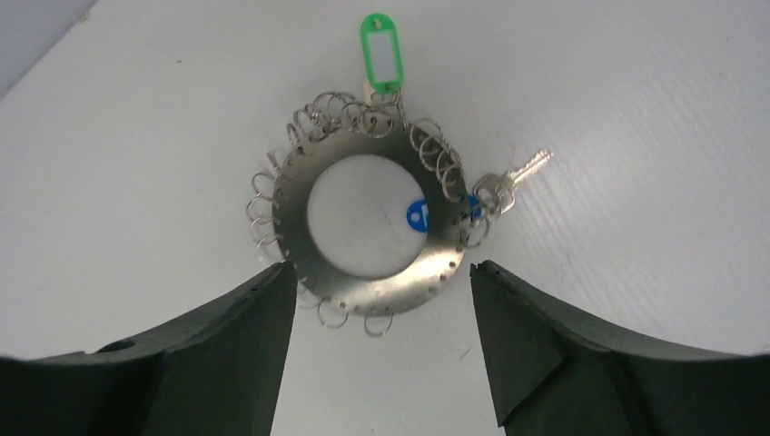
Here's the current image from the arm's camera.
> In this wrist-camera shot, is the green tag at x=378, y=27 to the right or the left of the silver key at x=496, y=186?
left
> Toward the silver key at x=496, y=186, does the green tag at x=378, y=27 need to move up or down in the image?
down
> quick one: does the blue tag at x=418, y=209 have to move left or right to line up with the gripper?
left
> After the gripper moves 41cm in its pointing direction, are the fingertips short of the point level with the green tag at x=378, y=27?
no
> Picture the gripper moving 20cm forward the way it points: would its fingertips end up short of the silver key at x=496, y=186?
no
